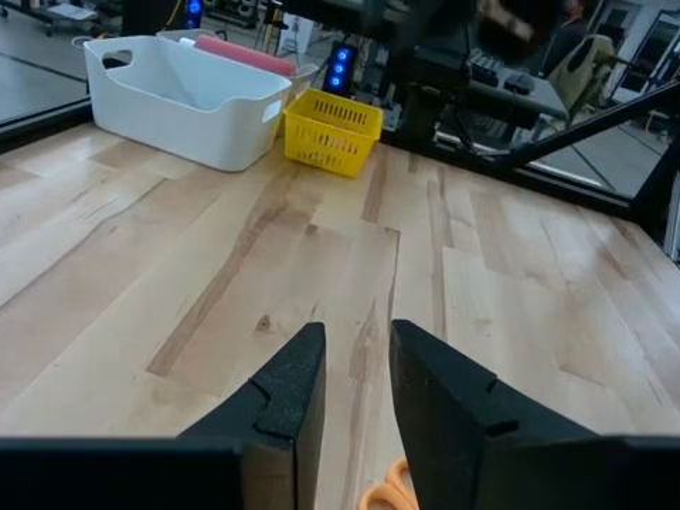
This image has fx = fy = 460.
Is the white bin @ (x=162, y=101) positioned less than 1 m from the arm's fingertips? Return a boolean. True
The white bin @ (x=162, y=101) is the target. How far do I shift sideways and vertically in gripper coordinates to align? Left 0.165 m; up 0.049 m
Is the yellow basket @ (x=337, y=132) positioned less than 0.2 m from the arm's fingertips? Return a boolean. False
